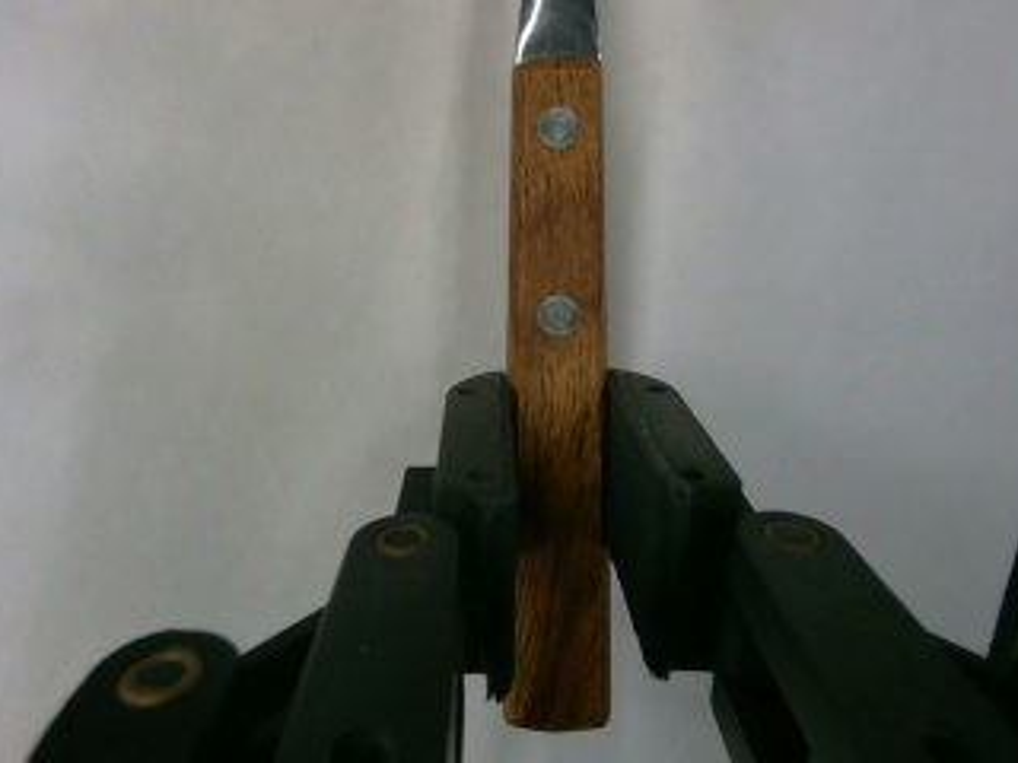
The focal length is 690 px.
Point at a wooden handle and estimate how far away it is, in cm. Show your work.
Position in the image: (558, 364)
Endpoints: (516, 395), (602, 395)
Span in the image = 602 - 516 = 86 px
Actual span ~ 1.1 cm
Distance from the camera = focal length * actual span / span in the image = 690 * 1.1 / 86 = 8.8 cm
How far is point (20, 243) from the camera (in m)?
0.135
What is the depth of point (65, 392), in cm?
13.3
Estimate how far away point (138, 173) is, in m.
0.133
